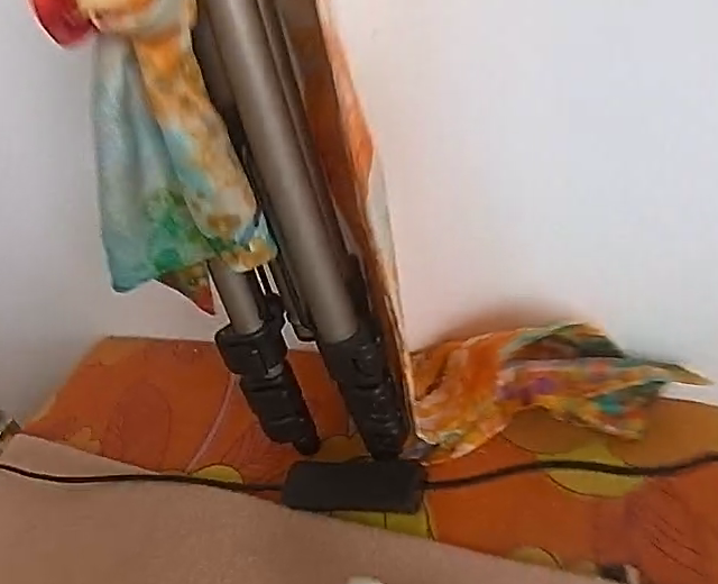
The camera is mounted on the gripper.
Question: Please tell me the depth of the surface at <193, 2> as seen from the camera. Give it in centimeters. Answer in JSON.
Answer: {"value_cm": 18.3}

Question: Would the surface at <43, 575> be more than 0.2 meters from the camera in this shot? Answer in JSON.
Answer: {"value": true}

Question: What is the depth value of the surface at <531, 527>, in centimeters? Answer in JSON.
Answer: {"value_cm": 24.8}

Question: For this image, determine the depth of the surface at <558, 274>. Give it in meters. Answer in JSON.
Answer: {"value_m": 0.255}

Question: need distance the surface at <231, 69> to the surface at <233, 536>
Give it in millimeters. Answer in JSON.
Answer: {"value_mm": 200}

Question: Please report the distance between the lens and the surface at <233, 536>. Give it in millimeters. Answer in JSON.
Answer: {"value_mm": 296}

